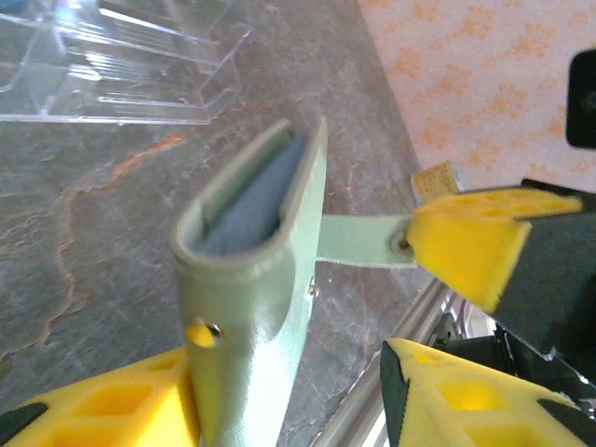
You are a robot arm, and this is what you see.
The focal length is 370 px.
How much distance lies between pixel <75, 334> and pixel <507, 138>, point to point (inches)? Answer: Around 26.6 inches.
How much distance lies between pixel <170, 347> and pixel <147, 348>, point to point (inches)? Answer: Around 0.4 inches.
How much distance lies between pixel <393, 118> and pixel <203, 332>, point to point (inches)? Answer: Around 23.4 inches.
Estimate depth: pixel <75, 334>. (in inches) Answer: Around 5.2 inches.
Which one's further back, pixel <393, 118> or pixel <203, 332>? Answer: Pixel <393, 118>.
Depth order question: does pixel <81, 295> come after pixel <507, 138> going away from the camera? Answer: No.
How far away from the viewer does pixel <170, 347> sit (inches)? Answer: Around 6.3 inches.
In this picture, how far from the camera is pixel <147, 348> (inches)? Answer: Around 6.0 inches.
